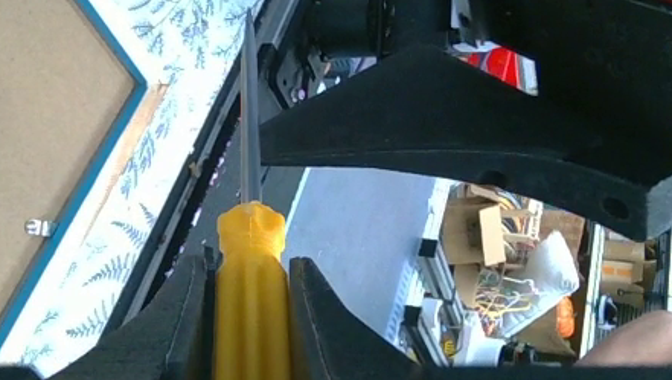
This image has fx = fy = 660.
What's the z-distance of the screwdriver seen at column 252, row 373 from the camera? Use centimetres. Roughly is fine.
Approximately 11 centimetres.
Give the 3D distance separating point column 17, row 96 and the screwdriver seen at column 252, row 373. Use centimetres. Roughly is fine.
Approximately 27 centimetres.
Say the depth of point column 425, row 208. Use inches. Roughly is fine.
Approximately 40 inches.
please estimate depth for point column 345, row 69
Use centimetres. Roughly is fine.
Approximately 67 centimetres.
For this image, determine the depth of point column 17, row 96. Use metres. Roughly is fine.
Approximately 0.32 metres.
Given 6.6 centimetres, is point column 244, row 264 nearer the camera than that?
No.
